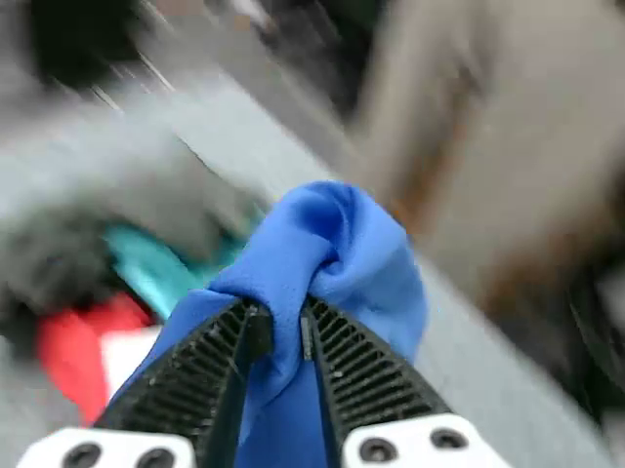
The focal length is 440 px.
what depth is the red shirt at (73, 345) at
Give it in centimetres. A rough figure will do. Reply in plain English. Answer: The red shirt at (73, 345) is at a depth of 34 cm.
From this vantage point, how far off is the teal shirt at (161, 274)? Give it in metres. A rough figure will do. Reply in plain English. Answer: In this image, the depth of the teal shirt at (161, 274) is roughly 0.37 m.
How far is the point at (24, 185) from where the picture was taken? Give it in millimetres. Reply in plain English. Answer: The estimated depth of the point at (24, 185) from the camera is 459 mm.
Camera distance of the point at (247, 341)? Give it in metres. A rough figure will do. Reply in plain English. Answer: Measured from the camera, the point at (247, 341) is 0.11 m away.
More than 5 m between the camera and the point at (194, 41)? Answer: No
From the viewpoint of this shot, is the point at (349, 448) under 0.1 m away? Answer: Yes
